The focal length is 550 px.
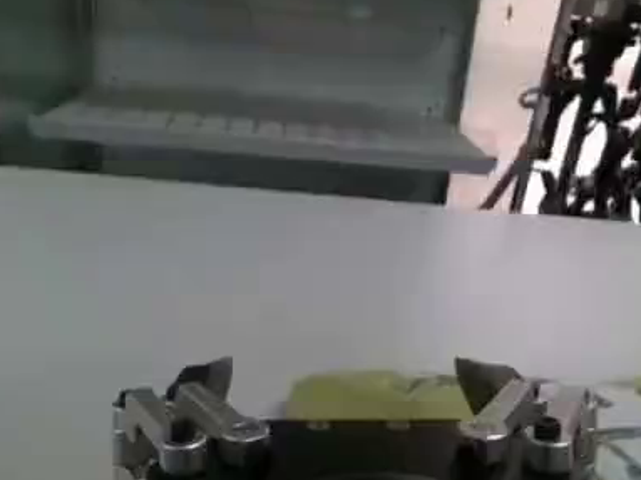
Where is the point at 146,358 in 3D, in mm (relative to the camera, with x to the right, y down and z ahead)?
(-102, 70, 324)

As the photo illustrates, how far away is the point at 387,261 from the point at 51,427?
292 millimetres

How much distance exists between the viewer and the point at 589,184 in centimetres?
118.4

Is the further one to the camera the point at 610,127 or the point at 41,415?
the point at 610,127

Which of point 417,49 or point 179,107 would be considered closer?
point 179,107

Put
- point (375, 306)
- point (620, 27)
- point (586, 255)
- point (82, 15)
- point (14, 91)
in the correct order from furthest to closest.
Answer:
1. point (82, 15)
2. point (620, 27)
3. point (14, 91)
4. point (586, 255)
5. point (375, 306)

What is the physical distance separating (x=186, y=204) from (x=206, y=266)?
0.434 feet

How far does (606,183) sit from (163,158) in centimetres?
102.8

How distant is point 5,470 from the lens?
0.793 feet

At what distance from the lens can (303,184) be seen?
1.441m

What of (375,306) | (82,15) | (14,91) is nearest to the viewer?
(375,306)

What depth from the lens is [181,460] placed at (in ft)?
0.412

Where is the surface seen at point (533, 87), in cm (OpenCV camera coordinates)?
(54.7, -39.2, 141.8)

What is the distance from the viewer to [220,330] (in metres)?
0.359

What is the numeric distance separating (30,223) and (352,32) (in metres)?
1.043

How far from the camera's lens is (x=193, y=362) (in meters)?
0.325

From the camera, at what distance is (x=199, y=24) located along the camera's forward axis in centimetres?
130.2

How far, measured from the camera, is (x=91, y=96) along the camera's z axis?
1.221m

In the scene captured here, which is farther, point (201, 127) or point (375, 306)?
point (201, 127)

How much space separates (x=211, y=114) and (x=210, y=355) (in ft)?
3.033

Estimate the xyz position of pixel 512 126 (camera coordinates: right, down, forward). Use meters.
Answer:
(0.507, -0.300, 1.456)

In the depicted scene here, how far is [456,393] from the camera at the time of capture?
32.6cm

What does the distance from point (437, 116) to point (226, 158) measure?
21.61 inches
